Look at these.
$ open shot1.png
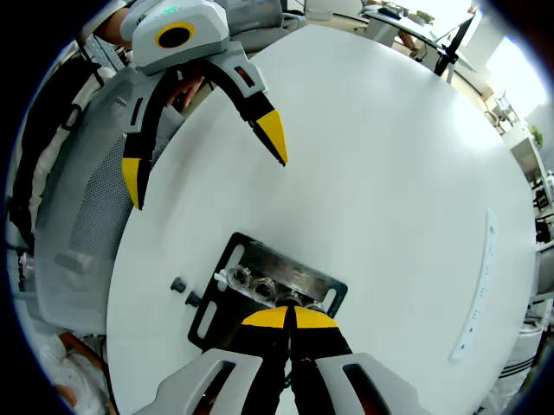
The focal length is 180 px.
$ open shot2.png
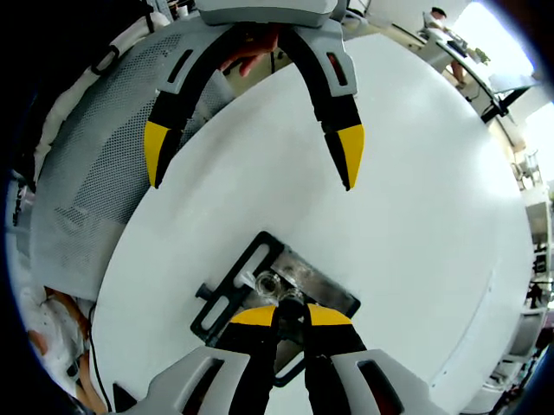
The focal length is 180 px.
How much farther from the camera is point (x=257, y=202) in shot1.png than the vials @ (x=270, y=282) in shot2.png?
6.1 cm
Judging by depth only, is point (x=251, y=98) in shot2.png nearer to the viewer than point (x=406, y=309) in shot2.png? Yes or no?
no
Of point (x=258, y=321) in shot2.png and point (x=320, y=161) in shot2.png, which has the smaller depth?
point (x=258, y=321) in shot2.png
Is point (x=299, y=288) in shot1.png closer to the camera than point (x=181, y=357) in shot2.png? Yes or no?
yes
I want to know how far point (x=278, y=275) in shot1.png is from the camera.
15.0 cm
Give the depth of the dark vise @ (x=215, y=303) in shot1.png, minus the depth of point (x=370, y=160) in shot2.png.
-3.2 cm
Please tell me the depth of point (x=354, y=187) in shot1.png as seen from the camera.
21.2 cm
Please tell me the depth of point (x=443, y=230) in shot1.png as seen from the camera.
19.7 cm
